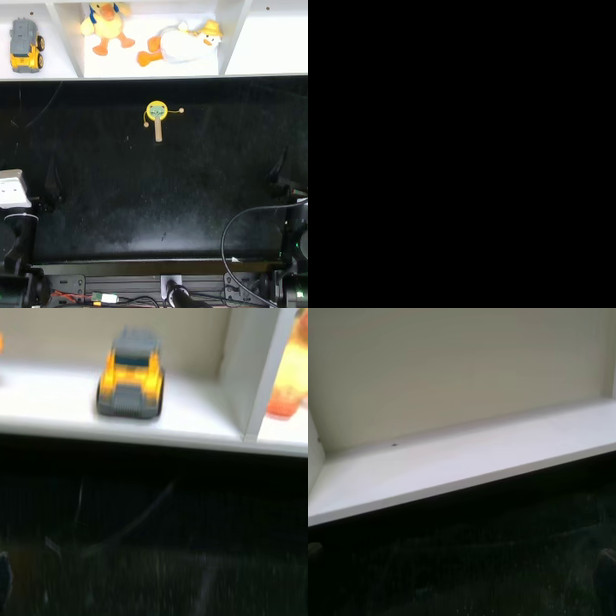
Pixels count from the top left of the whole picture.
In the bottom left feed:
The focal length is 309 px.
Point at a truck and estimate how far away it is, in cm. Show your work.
Pixel: (131, 383)
Opposite edges: (104, 370), (163, 376)
Size in pixels = √((163 - 104)² + (376 - 370)²) = 59 px
Actual size ≈ 5.9 cm
Distance = focal length × actual size / size in pixels = 309 × 5.9 / 59 = 30.9 cm
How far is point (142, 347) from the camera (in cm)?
29.6
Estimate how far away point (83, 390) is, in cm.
36.4
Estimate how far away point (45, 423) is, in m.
0.295
